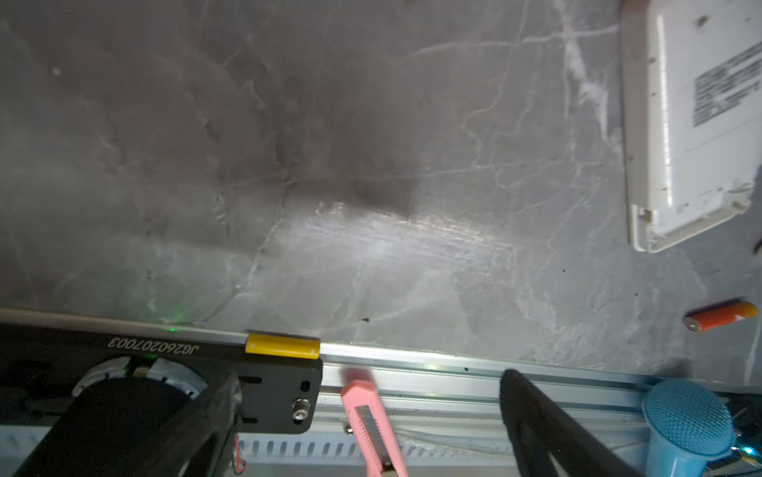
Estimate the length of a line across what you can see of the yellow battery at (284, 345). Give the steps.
Actual size: about 4.3 cm
Edge pixels: (246, 342), (319, 349)
Apparent size = sqrt((319 - 246)^2 + (349 - 342)^2) = 73 px
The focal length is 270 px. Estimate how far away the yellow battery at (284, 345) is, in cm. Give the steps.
Distance = focal length * actual size / apparent size = 270 * 4.3 / 73 = 15.9 cm
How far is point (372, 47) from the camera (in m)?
0.10
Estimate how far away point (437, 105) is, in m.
0.12
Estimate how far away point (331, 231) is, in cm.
13.7
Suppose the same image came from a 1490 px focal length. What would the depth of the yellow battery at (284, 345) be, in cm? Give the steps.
Distance = focal length * actual size / apparent size = 1490 * 4.3 / 73 = 87.8 cm
